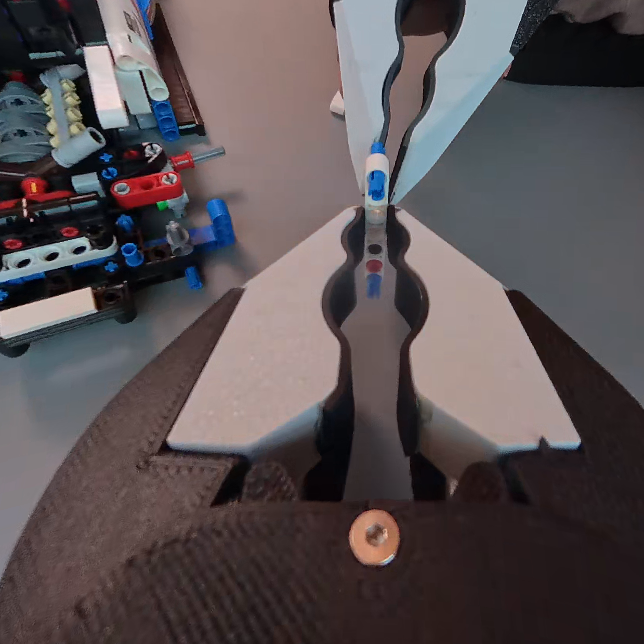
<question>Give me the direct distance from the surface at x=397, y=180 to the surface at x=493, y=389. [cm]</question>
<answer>Straight line: 9.0 centimetres.</answer>
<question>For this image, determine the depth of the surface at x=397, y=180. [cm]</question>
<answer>Estimated at 13.9 centimetres.</answer>
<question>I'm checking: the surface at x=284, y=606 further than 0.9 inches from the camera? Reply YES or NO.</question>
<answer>YES</answer>
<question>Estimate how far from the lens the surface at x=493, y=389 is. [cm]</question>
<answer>7.3 centimetres from the camera.</answer>
